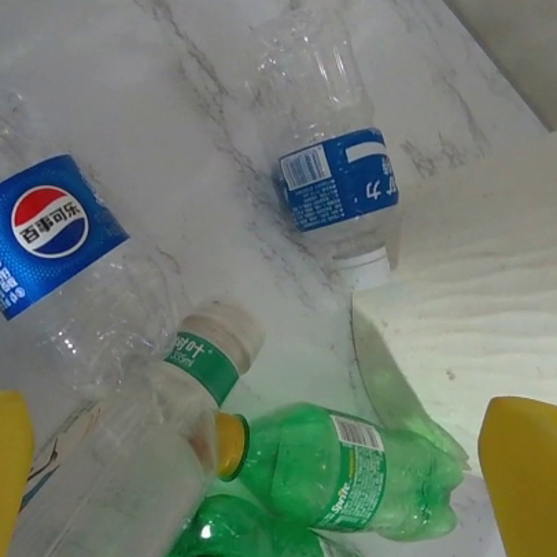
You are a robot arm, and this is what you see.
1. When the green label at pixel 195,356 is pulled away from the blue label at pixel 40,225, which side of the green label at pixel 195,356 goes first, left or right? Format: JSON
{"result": "right"}
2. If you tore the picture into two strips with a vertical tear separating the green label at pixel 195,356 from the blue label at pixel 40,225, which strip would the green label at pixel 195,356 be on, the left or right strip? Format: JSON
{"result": "right"}
